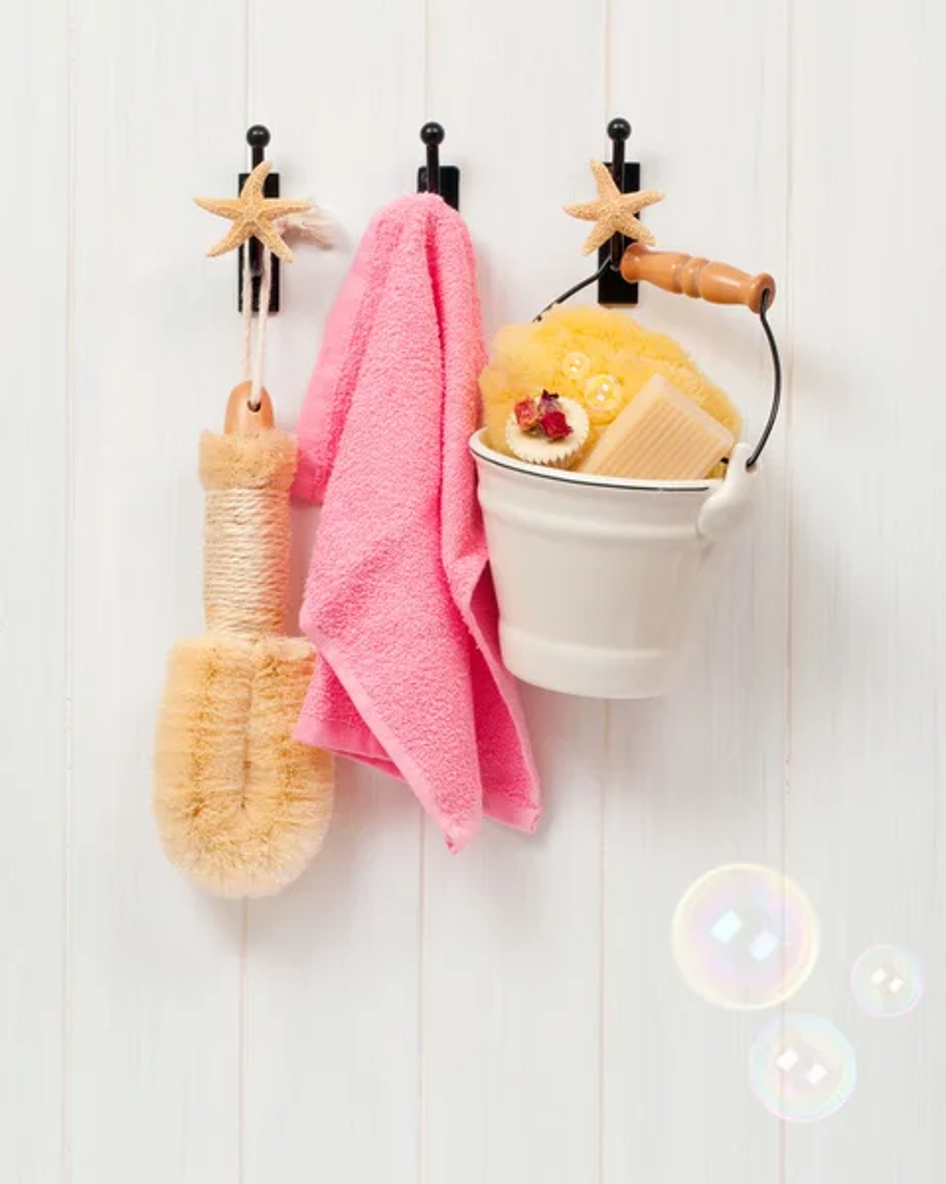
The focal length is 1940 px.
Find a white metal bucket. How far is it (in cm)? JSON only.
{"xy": [603, 571], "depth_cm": 93.4}
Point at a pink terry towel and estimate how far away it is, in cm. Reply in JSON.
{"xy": [407, 533], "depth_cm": 99.1}
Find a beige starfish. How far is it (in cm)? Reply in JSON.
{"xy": [253, 216], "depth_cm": 102.1}
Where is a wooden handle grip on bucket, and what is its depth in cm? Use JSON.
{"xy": [696, 277], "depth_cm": 98.1}
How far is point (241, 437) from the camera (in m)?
1.02
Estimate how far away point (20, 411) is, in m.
1.10
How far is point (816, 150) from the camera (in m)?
1.04
